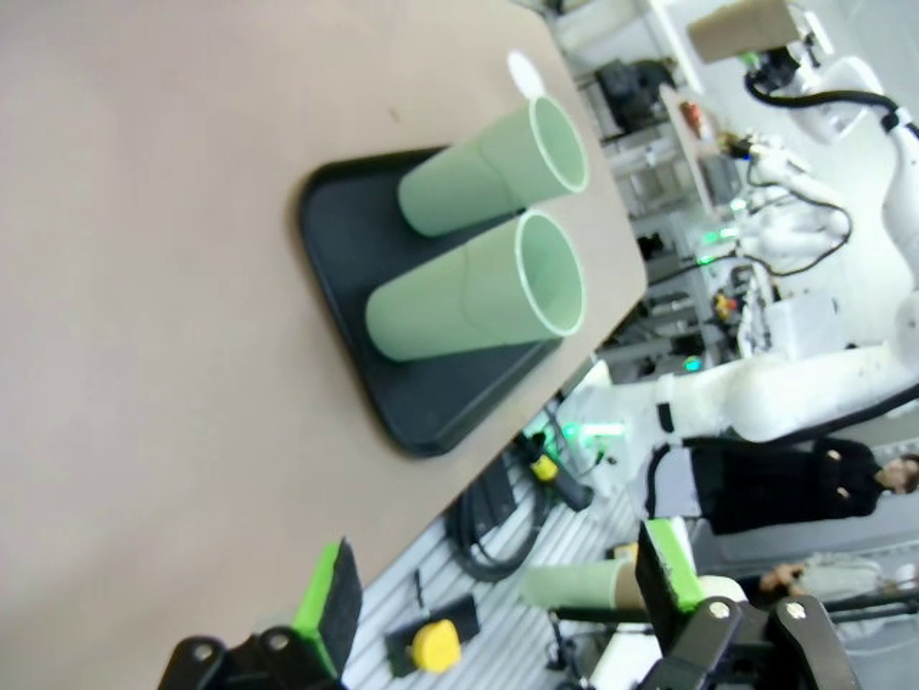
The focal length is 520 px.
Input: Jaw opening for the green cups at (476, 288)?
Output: roughly 7 centimetres
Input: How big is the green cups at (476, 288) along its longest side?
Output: roughly 17 centimetres
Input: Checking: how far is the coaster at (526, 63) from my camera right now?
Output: roughly 76 centimetres
